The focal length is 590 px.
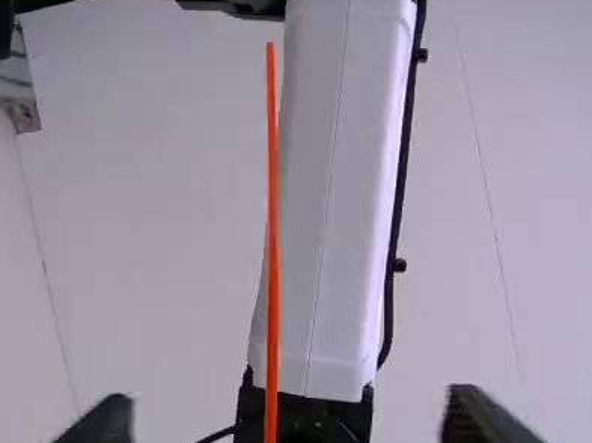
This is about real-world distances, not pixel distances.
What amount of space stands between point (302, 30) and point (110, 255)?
62.4cm

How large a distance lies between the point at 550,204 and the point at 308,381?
1.944 ft

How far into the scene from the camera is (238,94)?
30.20 inches

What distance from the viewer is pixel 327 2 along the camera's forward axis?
244 mm

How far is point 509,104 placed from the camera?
73.6 cm

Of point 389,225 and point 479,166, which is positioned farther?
point 479,166

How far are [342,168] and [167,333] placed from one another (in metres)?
0.62

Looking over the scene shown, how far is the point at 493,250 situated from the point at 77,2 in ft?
2.09

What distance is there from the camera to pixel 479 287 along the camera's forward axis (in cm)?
76.2

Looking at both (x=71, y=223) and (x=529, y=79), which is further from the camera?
(x=71, y=223)

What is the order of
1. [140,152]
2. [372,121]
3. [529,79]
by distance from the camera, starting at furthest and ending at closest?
1. [140,152]
2. [529,79]
3. [372,121]

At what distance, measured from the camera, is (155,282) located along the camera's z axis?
0.80 meters

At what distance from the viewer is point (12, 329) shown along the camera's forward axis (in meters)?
0.72

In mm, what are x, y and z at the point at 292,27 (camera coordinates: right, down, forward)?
(-1, -82, 249)

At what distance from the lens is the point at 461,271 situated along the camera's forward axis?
762 mm

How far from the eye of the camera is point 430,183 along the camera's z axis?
755mm

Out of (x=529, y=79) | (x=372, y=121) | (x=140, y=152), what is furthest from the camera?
(x=140, y=152)

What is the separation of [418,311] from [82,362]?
0.47 metres

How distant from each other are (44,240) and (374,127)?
2.237ft

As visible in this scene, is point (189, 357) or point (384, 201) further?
point (189, 357)

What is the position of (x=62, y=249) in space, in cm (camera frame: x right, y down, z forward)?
(-32.1, 3.8, 80.8)

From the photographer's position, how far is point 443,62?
0.74 m

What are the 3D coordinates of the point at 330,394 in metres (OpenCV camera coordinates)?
(0.014, 0.071, 0.247)
